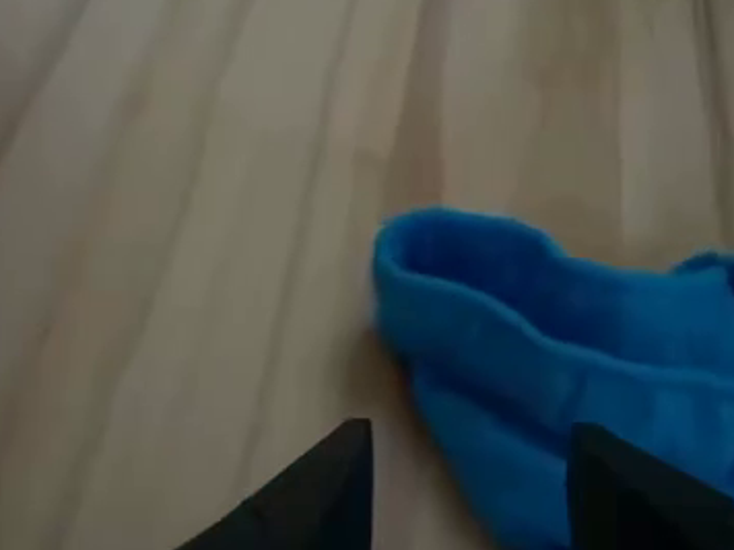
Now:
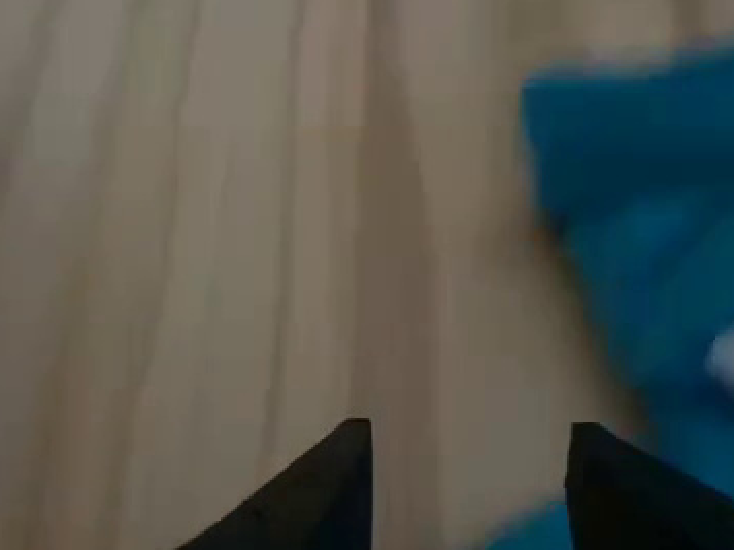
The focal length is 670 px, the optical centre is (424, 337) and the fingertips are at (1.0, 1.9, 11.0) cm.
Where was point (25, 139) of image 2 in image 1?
[46, 91]
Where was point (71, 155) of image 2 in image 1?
[92, 119]
